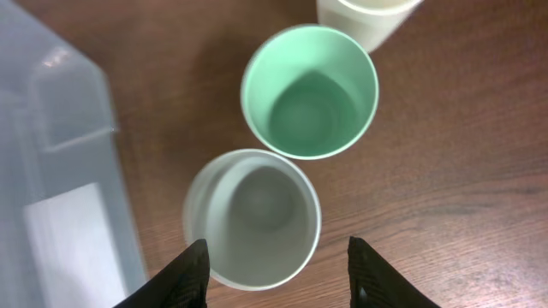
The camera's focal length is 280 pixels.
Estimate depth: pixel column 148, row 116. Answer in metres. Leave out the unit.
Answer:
0.254
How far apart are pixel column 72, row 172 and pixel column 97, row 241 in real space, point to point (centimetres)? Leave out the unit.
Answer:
6.8
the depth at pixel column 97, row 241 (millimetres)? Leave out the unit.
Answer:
246
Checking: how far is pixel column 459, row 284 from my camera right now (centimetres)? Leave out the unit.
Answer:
21.8
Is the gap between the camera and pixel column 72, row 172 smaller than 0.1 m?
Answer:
No.
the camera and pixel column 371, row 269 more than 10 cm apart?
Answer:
No.
